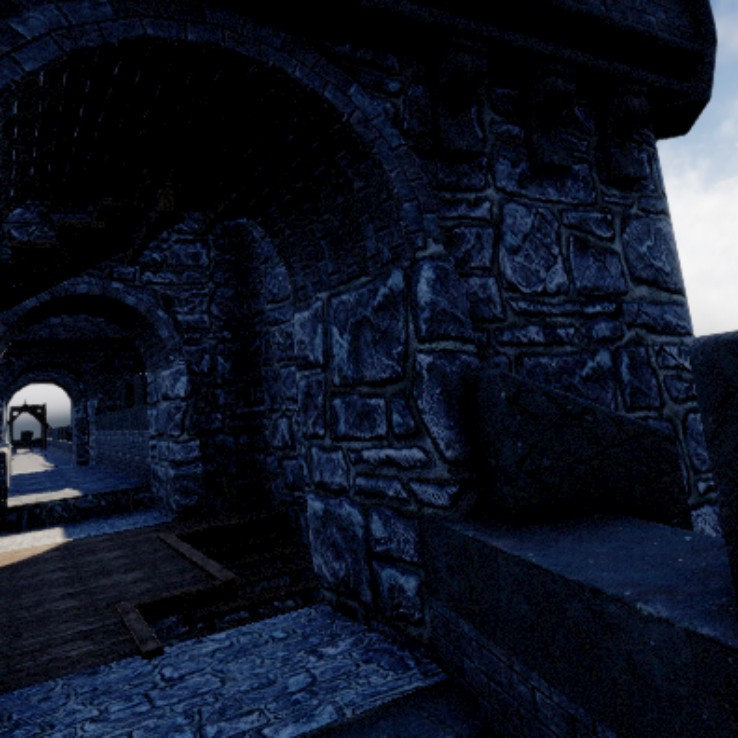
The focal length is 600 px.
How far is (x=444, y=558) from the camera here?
13.1ft

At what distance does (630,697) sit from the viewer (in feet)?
7.87

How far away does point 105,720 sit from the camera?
4.00 meters

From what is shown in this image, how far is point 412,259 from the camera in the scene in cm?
423

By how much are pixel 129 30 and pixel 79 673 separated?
15.1 ft

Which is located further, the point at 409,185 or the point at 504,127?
the point at 504,127

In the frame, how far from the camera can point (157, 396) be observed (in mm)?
11888

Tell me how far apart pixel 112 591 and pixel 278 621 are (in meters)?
2.43

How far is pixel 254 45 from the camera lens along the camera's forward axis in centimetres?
368

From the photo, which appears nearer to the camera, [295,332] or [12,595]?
[295,332]

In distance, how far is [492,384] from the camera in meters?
3.72

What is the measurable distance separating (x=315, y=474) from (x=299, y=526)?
4.77 metres

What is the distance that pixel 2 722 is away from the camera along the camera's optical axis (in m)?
4.11

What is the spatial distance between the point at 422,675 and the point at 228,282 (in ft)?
29.8

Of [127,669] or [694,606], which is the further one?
[127,669]

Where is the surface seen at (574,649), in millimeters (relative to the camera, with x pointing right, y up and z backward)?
(862, -1156, -2710)

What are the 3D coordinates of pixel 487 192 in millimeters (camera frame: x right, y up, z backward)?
(957, 1446, -4722)

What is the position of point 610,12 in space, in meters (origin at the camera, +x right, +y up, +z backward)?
(2.17, 3.21, -5.05)

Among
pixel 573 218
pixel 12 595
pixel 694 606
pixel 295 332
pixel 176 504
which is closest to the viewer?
pixel 694 606

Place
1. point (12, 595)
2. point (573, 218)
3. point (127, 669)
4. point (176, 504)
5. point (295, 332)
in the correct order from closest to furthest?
point (127, 669) → point (573, 218) → point (295, 332) → point (12, 595) → point (176, 504)

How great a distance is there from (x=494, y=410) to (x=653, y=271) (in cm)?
302

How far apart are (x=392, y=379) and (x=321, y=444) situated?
4.61 ft

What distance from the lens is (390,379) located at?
455 cm
